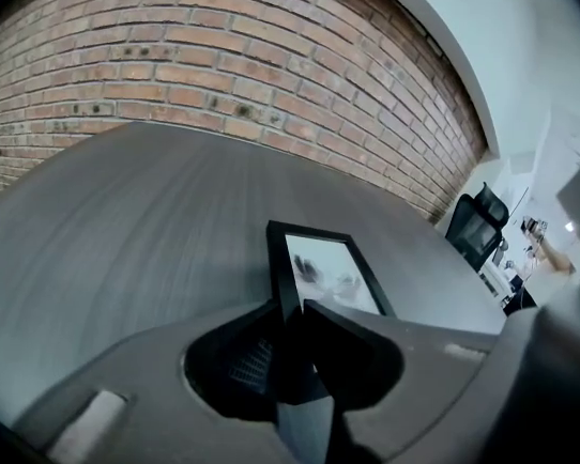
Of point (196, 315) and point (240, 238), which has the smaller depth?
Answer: point (196, 315)
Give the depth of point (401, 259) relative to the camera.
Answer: 251 millimetres
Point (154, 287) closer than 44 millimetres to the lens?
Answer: no
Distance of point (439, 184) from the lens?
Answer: 782 millimetres
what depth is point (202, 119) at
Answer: 387 millimetres
